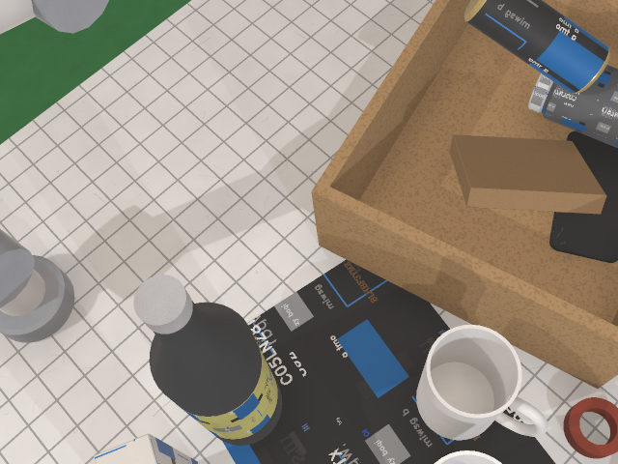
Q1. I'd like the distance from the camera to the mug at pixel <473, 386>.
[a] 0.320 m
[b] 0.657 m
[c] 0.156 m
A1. b

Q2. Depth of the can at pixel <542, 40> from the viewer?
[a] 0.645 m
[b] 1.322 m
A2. a

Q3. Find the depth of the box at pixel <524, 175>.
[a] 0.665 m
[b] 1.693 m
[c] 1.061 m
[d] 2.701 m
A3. a

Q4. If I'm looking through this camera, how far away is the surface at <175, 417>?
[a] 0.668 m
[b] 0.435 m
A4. a

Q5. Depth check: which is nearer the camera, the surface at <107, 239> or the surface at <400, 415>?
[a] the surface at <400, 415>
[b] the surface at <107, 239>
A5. a

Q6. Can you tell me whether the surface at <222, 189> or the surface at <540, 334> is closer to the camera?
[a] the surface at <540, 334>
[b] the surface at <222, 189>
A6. a

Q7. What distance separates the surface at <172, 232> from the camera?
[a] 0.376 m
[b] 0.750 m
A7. b

